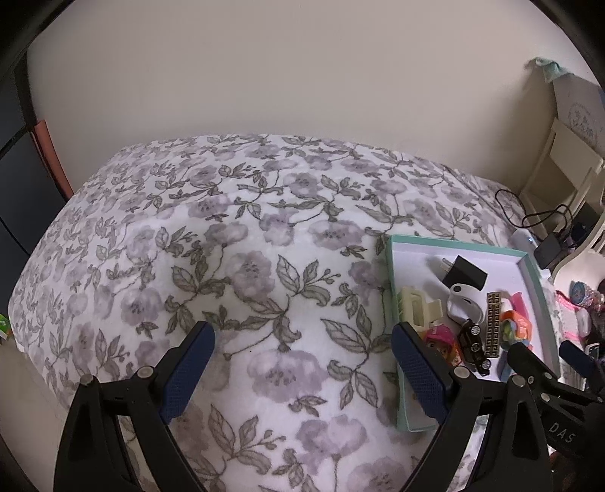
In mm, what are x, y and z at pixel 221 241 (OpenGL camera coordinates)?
(-111, 26, -307)

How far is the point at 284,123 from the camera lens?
485mm

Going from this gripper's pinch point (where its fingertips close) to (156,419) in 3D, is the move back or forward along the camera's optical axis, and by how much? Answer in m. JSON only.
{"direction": "back", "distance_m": 0.085}

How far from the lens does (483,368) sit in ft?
0.56

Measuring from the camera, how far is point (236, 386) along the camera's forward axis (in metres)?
0.20

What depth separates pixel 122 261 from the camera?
0.939ft

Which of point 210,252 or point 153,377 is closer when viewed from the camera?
point 153,377

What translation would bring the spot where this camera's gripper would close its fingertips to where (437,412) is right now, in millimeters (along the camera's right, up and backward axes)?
(49, -20, 71)

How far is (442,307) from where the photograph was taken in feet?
0.80

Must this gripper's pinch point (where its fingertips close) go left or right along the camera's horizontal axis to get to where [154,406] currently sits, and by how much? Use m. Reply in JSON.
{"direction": "left", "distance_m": 0.045}

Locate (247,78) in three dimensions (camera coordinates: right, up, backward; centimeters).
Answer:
(-12.7, 42.5, -41.0)

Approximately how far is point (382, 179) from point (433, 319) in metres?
0.28

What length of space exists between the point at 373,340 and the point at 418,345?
0.493 ft

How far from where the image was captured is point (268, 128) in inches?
19.81

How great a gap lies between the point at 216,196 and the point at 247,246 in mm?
118

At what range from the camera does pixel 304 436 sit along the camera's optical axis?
171 mm

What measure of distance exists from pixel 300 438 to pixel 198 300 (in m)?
0.19

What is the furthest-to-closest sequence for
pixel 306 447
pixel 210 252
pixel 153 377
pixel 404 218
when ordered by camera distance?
pixel 404 218 → pixel 210 252 → pixel 306 447 → pixel 153 377

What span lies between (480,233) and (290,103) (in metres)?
0.48

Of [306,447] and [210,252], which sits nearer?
[306,447]

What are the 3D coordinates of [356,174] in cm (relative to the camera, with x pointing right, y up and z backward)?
(10.0, 15.7, -39.8)

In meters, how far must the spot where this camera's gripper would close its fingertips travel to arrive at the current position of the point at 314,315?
0.12

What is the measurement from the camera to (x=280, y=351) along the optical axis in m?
0.22

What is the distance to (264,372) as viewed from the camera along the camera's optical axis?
209 mm

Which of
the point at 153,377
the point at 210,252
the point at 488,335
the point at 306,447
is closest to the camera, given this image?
the point at 153,377

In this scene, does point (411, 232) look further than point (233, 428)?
Yes

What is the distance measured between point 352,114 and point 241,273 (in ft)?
1.38
